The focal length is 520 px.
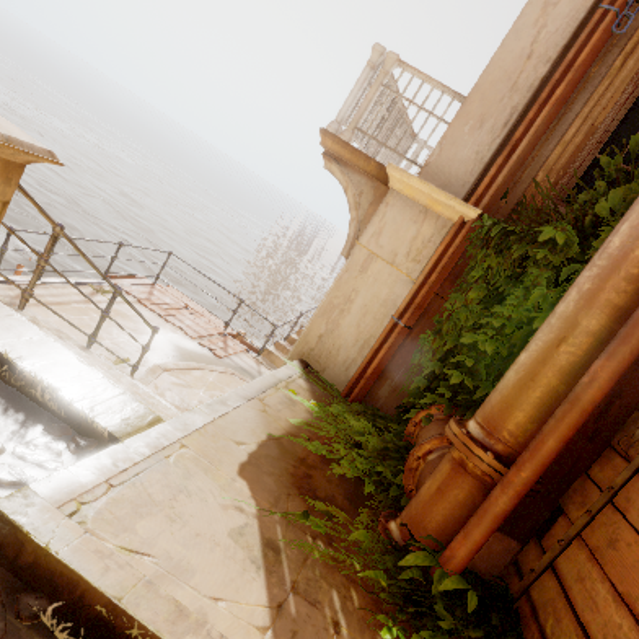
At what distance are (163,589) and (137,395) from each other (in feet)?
8.82

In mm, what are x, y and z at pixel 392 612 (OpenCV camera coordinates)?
(406, 1635, 2750)

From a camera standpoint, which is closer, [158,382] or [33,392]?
[33,392]

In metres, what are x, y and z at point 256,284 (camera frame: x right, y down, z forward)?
(-7.26, -3.78, 62.10)

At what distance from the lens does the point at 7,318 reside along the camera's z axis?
3.52 meters

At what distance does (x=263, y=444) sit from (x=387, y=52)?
16.0 feet

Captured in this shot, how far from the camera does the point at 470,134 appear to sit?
5888 mm

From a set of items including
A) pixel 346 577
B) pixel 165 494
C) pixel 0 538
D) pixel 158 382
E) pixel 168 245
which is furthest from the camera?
pixel 168 245

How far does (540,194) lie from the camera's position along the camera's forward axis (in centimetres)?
547

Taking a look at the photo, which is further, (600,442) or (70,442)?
(600,442)

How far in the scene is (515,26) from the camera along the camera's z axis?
5.84 metres

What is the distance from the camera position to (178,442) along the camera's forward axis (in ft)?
10.3

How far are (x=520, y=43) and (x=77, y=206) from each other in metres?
48.2

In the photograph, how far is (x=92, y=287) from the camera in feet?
36.7

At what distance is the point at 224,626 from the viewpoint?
205cm

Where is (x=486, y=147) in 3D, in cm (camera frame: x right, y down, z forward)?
(181, -181, 575)

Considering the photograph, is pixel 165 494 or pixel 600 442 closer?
pixel 165 494

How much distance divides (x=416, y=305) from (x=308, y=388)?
1.46 meters

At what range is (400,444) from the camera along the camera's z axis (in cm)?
483

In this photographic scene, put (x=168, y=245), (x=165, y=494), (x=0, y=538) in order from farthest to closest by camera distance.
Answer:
(x=168, y=245) → (x=165, y=494) → (x=0, y=538)

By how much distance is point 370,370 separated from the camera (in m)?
5.77

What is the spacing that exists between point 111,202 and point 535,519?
59553 millimetres

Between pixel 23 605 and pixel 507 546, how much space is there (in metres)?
3.09
